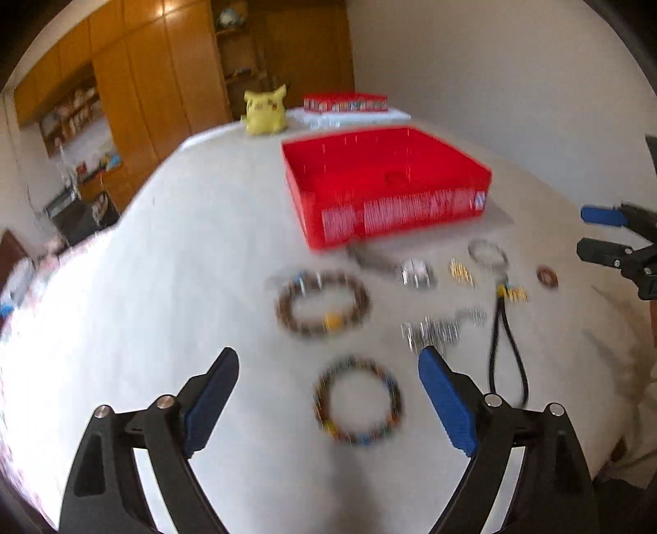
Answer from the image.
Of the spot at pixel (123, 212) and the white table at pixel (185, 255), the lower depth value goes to the white table at pixel (185, 255).
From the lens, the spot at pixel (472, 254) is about 25.2 centimetres away.
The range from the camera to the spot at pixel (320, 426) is 15.3 centimetres.
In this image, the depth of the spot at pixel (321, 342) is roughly 19.9 centimetres.
